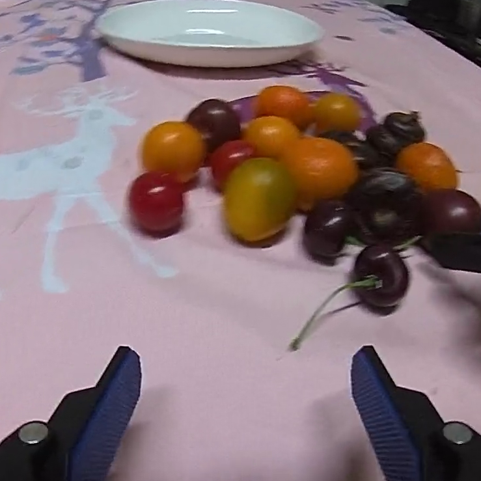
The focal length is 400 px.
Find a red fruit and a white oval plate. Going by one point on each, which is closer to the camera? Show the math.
Red fruit: pixel (155, 200), depth ~ 19.0 cm
White oval plate: pixel (187, 33), depth ~ 43.3 cm
Depths: 19.0 < 43.3
Closer: red fruit
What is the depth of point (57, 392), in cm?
13.6
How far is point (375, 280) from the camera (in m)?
0.172
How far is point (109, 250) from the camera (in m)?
0.190
